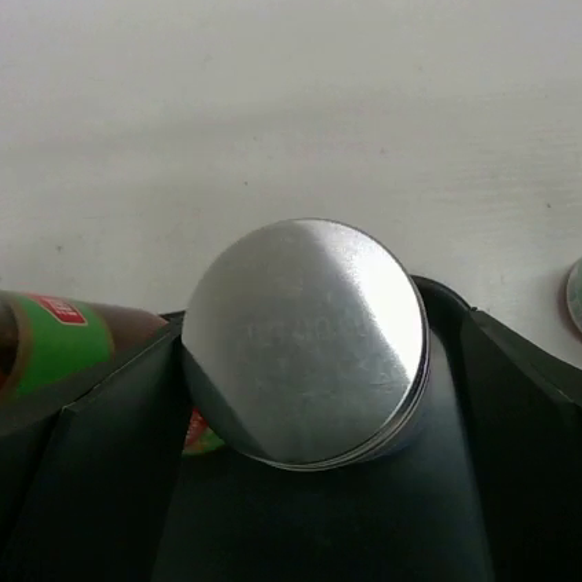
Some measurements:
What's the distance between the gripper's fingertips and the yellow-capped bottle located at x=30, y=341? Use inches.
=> 2.9
